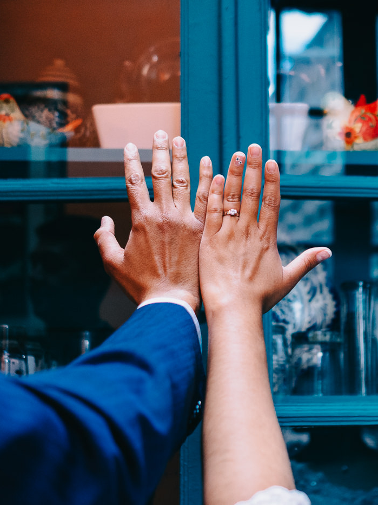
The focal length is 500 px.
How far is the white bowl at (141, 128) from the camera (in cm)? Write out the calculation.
Edge pixels: (95, 125), (180, 124)
Real size: about 16.4 cm
Size in the image = sqrt((180 - 95)^2 + (125 - 124)^2) = 85 px
Distance from the camera = focal length * real size / size in the image = 500 * 16.4 / 85 = 96.5 cm
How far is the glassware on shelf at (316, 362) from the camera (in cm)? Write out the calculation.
Edge pixels: (316, 330), (316, 395)
Real size: about 12.9 cm
Size in the image = 395 - 330 = 65 px
Distance from the camera = focal length * real size / size in the image = 500 * 12.9 / 65 = 99.2 cm
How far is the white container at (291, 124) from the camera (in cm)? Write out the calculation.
Edge pixels: (288, 102), (288, 150)
Real size: about 9.2 cm
Size in the image = 150 - 102 = 48 px
Distance from the camera = focal length * real size / size in the image = 500 * 9.2 / 48 = 95.8 cm
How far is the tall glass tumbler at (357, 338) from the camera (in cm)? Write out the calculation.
Edge pixels: (355, 280), (355, 394)
Real size: about 23.1 cm
Size in the image = 394 - 280 = 114 px
Distance from the camera = focal length * real size / size in the image = 500 * 23.1 / 114 = 101.3 cm
